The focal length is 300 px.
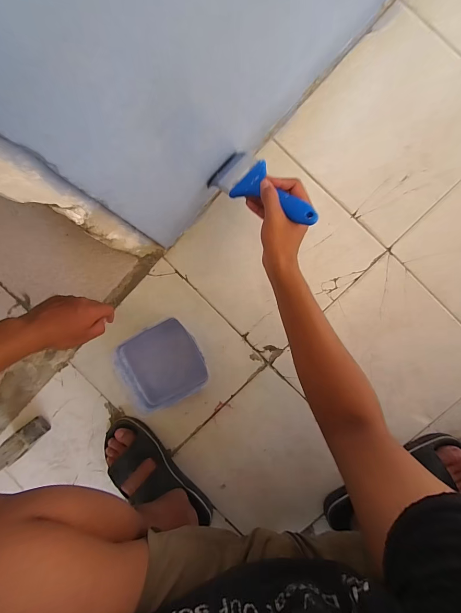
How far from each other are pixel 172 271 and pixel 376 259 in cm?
38.4

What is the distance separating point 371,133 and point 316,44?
180 millimetres

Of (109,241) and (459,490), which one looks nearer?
(109,241)

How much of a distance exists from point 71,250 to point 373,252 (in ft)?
1.91

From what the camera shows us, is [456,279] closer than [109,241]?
No

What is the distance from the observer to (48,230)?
58.5 cm

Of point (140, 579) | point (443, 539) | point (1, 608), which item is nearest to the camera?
point (1, 608)

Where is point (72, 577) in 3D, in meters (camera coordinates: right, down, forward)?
(-0.120, 0.206, 0.200)

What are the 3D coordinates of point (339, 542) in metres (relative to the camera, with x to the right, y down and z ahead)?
(0.153, 0.334, 0.394)

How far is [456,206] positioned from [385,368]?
312 millimetres

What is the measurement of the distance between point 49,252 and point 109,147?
40.4 centimetres

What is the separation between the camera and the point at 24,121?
208mm

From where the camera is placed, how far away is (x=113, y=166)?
12.05 inches

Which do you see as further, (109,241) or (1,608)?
(109,241)

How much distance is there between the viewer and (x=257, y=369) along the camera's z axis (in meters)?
0.58

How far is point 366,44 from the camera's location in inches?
22.57

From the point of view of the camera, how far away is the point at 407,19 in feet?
1.87

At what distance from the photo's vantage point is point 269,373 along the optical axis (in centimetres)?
57.9

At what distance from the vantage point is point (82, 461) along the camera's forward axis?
604mm

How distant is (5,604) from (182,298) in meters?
0.47

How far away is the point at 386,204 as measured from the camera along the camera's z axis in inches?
22.44

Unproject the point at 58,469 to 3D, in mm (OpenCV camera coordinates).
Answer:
(-382, 365, 608)

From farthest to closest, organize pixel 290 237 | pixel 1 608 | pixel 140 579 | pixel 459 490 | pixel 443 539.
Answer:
1. pixel 459 490
2. pixel 290 237
3. pixel 140 579
4. pixel 443 539
5. pixel 1 608
